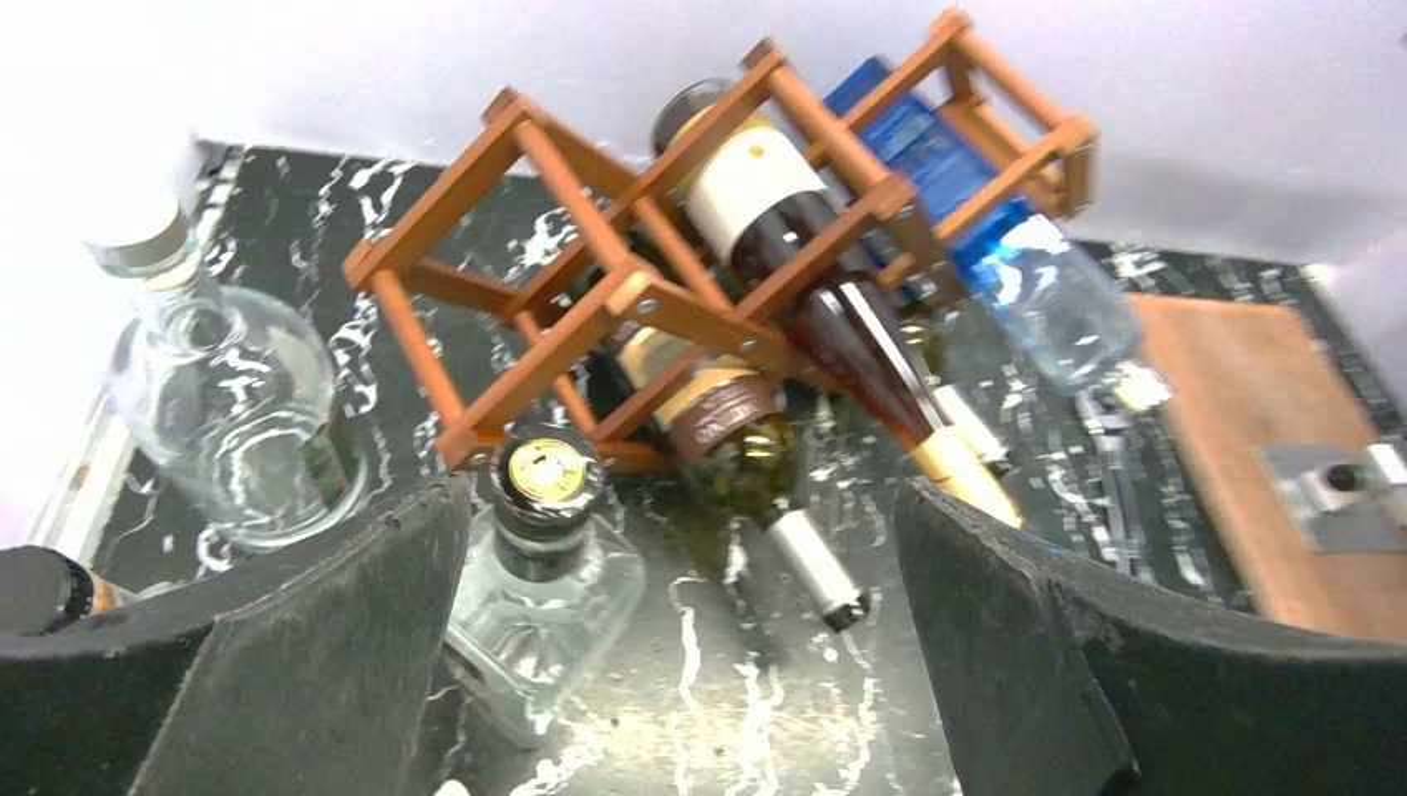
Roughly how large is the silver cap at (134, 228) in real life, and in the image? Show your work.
Real size ≈ 3.2 cm
Edge pixels: (134, 184), (134, 276)
Apparent size = 276 - 184 = 92 px
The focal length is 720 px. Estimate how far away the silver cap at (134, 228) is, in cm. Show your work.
Depth = focal length × real size / apparent size = 720 × 3.2 / 92 = 25.0 cm
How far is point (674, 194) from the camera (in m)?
0.463
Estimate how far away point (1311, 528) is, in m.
0.590
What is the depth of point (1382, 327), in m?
0.764
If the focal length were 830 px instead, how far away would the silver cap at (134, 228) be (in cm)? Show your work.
Depth = focal length × real size / apparent size = 830 × 3.2 / 92 = 28.9 cm
